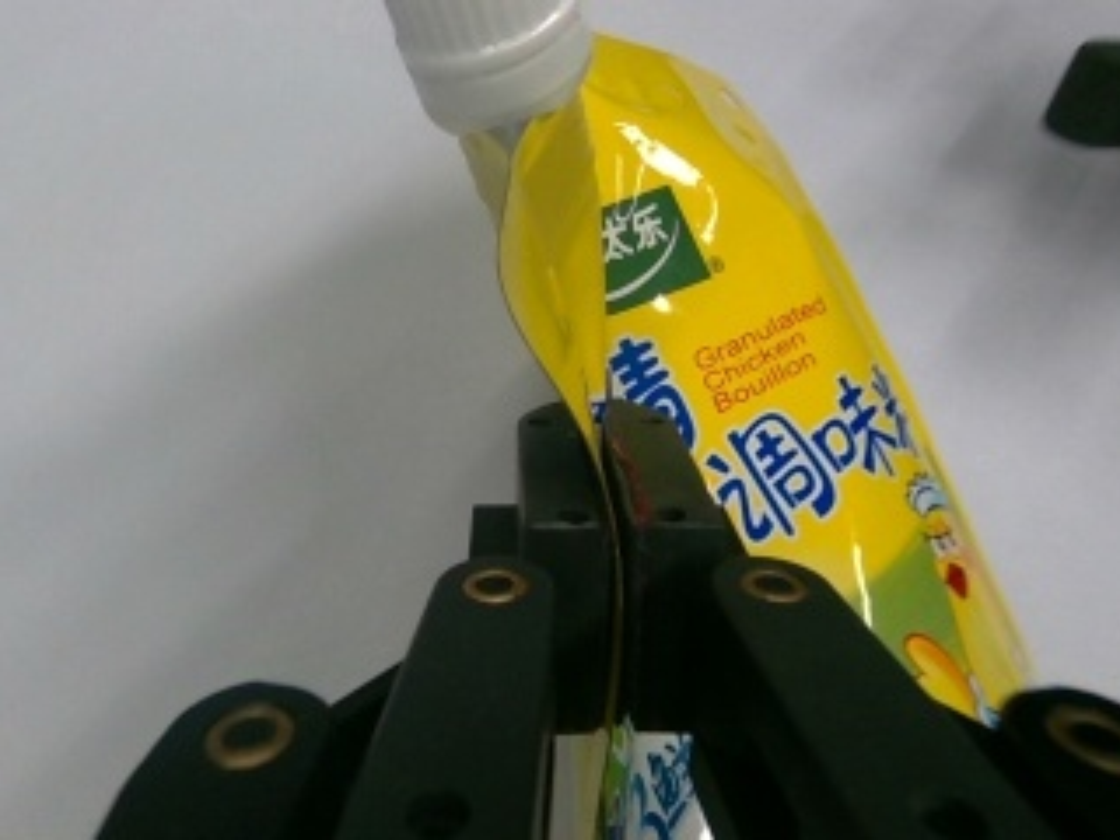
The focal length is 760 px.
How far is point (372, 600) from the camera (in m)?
0.158
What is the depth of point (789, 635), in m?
0.065
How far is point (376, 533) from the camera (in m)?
0.163
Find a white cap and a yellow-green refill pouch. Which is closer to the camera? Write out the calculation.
White cap: at (495, 54), depth: about 8.6 cm
Yellow-green refill pouch: at (687, 306), depth: about 12.3 cm
Comparison: 8.6 < 12.3
Closer to the camera: white cap
